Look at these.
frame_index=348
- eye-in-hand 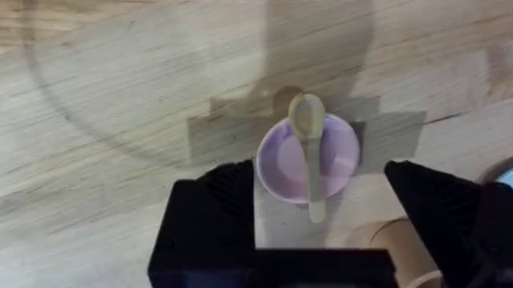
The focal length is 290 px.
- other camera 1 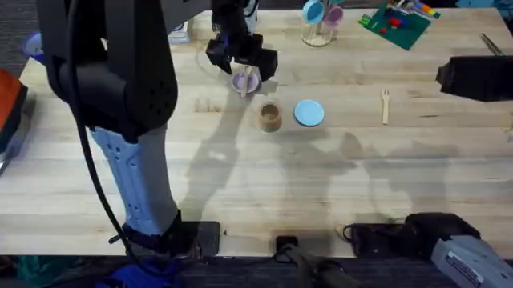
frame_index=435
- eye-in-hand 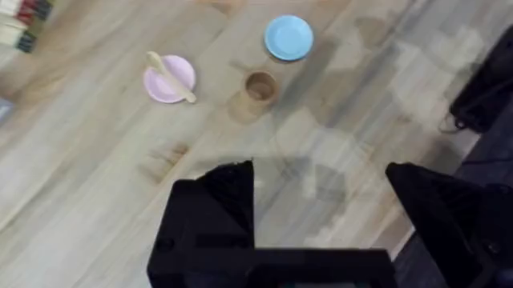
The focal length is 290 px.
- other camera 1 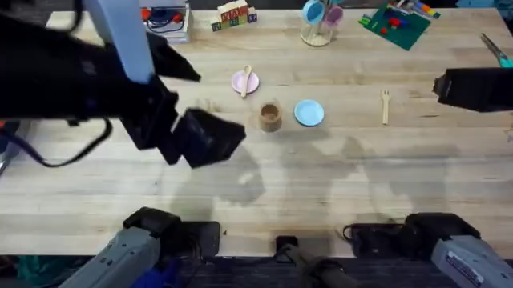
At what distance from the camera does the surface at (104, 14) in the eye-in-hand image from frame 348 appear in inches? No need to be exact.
7 inches.
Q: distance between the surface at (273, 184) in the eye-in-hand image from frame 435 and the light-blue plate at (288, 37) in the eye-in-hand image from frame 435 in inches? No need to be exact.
10 inches.
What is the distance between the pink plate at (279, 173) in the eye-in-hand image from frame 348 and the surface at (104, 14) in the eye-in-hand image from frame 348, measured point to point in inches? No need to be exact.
6 inches.
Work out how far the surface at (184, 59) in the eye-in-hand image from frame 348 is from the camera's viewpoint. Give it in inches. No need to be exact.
8 inches.
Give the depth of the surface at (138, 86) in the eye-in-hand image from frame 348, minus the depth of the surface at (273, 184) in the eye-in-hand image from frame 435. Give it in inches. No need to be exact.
-10 inches.
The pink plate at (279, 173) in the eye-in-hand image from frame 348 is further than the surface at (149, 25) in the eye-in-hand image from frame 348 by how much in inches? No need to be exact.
2 inches.
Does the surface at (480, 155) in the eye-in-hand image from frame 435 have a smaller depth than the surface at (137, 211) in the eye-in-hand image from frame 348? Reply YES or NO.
NO.
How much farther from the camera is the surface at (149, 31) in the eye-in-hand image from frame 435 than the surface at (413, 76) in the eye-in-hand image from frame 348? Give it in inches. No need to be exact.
11 inches.
